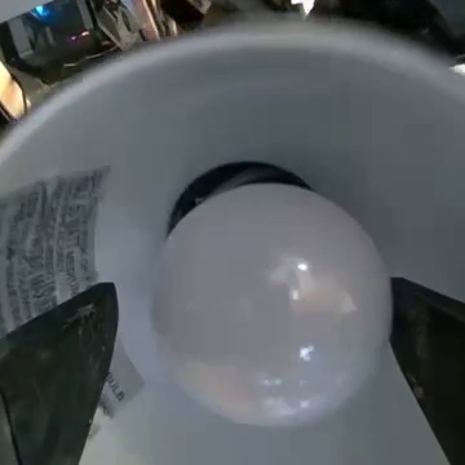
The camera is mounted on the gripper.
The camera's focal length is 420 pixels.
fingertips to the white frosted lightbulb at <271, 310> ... 20 mm
